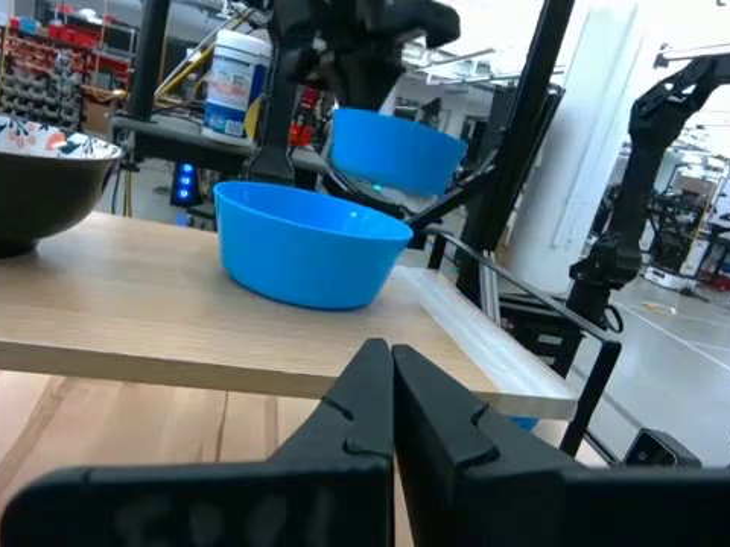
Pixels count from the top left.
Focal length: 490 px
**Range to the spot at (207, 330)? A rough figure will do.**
Approx. 218 millimetres.

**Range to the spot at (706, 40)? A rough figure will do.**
Approx. 3155 millimetres.

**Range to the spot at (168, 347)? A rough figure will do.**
Approx. 195 millimetres.

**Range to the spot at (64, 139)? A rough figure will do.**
Approx. 267 millimetres.

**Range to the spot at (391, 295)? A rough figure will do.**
Approx. 327 millimetres.

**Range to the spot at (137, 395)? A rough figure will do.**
Approx. 381 millimetres.

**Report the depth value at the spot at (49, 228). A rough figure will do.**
Approx. 225 millimetres.

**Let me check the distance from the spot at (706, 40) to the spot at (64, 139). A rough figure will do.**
Approx. 3965 millimetres.

